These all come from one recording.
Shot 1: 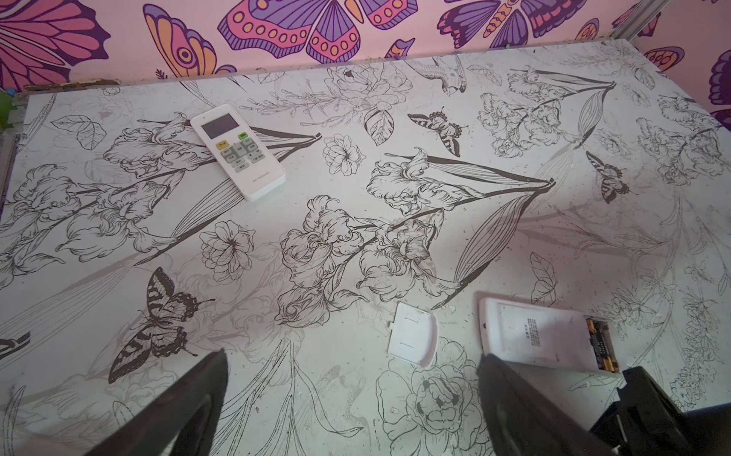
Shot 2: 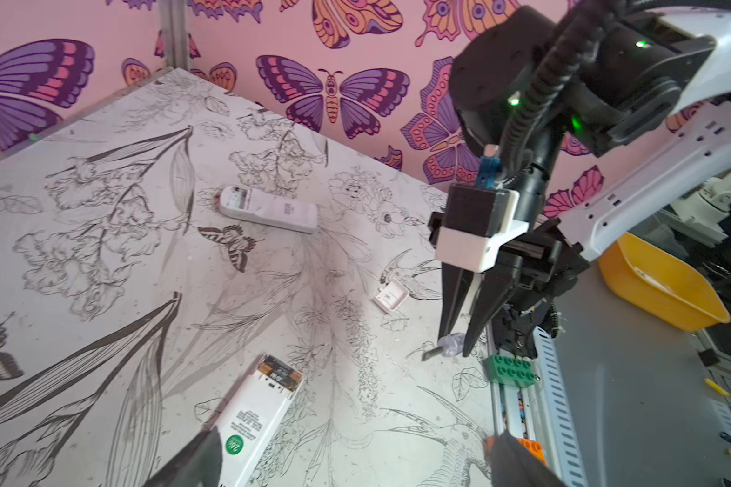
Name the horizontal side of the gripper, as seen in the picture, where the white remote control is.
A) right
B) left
B)
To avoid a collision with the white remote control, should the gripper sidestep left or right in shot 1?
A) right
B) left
A)
